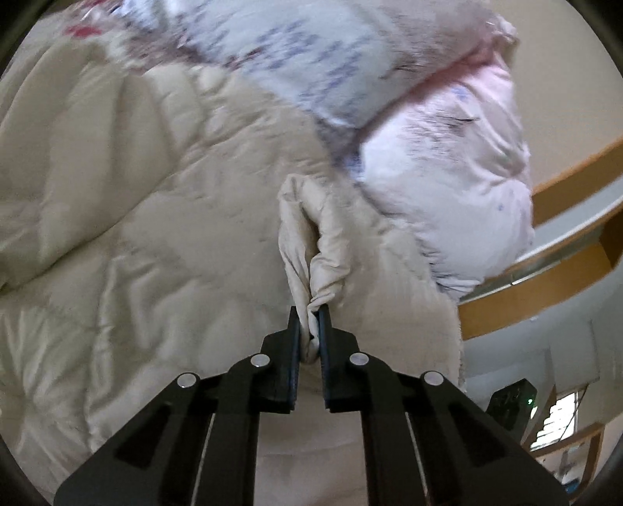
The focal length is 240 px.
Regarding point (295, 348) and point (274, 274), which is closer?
point (295, 348)

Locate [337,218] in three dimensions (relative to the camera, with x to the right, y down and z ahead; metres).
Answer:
(0.014, -0.018, 0.120)

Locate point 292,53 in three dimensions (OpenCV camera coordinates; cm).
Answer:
(-1.8, -20.1, 18.0)

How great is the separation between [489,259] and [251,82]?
49.1 cm

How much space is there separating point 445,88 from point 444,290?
0.424 m

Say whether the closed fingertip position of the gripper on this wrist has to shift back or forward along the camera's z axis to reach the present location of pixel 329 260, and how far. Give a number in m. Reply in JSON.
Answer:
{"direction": "back", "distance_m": 0.021}

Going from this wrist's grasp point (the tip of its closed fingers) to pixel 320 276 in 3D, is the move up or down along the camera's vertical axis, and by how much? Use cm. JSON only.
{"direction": "up", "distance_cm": 2.4}

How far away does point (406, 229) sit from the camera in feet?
1.066

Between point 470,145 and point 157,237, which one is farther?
point 470,145

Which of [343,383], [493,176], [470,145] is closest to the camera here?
[343,383]

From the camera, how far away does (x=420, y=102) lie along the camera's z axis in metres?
0.250

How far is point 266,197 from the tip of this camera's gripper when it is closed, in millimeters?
82

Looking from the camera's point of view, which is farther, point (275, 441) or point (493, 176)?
point (493, 176)

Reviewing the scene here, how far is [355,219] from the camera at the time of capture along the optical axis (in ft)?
0.844

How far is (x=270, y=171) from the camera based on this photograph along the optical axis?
0.166 metres

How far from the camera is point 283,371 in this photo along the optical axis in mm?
75

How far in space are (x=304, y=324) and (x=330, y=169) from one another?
18.3cm

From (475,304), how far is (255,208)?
6.369ft

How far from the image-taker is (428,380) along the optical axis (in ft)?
0.203

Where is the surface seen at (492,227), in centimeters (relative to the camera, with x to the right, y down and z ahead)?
(32.8, -4.7, 34.1)

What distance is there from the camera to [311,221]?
121 mm

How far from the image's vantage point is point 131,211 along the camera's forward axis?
9.0 centimetres

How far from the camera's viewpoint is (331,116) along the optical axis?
238mm

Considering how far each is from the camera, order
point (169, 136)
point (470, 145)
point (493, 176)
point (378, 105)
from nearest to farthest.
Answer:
point (169, 136), point (378, 105), point (470, 145), point (493, 176)

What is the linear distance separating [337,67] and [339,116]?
60mm

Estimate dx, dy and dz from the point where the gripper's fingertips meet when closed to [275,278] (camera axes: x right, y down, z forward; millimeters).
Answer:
(-20, -20, 11)

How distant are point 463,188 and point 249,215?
0.318 m
